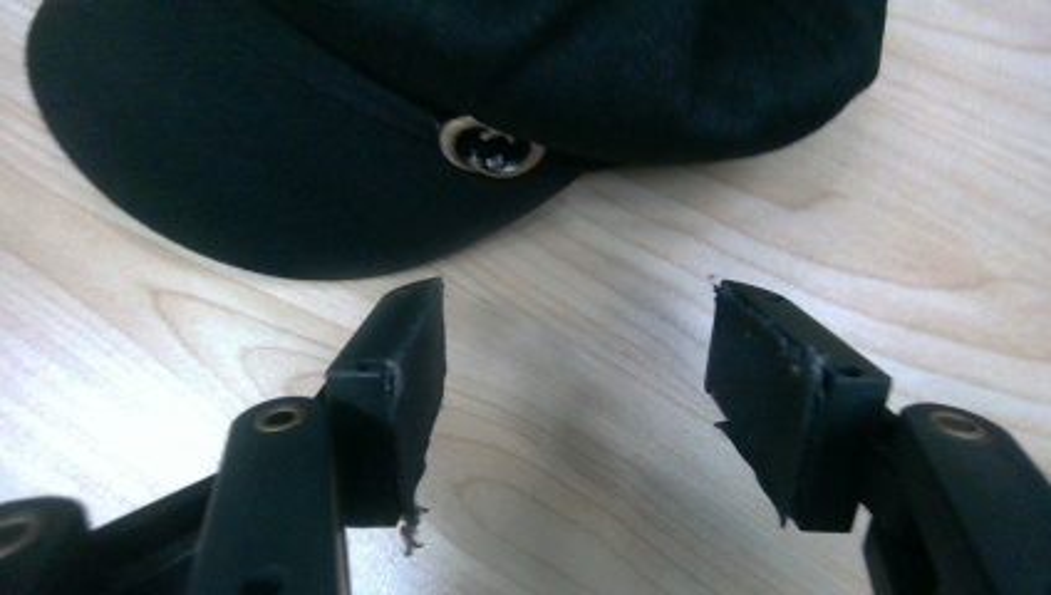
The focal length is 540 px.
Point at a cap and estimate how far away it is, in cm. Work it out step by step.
Pixel: (325, 135)
Edges: (58, 138), (794, 138)
Span in pixels = 794 - 58 = 736 px
Actual span ≈ 18.6 cm
Depth = focal length × actual span / span in pixels = 540 × 18.6 / 736 = 13.6 cm
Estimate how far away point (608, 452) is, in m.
0.14
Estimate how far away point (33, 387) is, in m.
0.14
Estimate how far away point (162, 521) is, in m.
0.06
